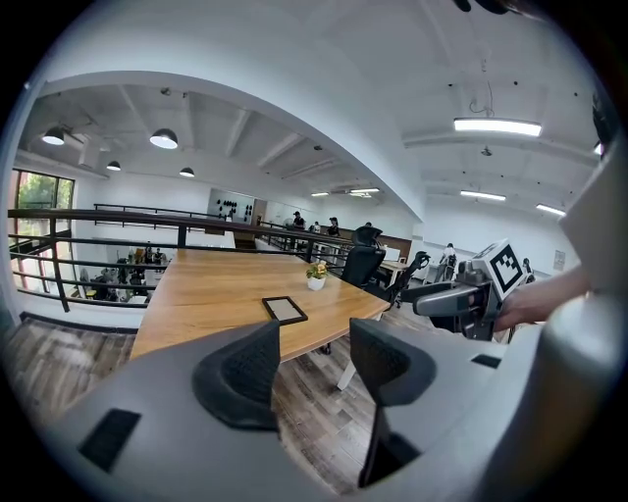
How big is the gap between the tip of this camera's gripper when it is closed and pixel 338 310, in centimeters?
51.5

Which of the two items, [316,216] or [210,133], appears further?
[316,216]

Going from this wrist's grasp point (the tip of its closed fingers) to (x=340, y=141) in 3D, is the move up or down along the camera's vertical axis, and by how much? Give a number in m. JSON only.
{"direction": "up", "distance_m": 1.394}

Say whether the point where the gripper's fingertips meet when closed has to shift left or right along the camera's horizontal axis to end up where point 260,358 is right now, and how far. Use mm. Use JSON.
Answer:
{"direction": "left", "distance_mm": 38}

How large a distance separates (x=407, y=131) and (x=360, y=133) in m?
1.495

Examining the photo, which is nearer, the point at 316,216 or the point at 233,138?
the point at 233,138

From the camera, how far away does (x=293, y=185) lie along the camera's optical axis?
545.7cm

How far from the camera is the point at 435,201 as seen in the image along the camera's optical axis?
4.185 metres

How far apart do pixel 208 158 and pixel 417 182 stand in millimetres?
6799

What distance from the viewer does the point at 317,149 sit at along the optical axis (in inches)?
116.12

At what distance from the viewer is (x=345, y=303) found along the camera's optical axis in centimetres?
65.4

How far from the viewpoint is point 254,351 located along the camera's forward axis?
65mm

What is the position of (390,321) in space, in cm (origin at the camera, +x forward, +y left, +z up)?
(191.7, -111.4, -105.1)

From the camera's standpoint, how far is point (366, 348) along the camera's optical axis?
73 millimetres

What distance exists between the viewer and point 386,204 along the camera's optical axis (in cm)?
532.6

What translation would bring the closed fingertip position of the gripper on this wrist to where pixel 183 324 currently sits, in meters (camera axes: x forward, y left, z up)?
(0.182, 0.353, -0.144)

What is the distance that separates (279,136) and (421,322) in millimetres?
5233

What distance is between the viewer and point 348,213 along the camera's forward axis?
5.630 metres

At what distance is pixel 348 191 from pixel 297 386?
18.475 ft

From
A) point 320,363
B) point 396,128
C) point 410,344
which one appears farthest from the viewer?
point 396,128

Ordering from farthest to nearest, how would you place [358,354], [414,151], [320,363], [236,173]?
[236,173], [414,151], [320,363], [358,354]

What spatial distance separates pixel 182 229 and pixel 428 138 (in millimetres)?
4143

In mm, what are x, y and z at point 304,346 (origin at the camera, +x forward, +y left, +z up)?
(349, 25, -256)

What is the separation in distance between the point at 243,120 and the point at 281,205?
9.948 feet

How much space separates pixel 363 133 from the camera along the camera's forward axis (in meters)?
1.833

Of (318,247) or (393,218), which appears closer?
(318,247)

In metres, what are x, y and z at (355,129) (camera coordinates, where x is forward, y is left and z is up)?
(1.712, -0.584, 1.699)
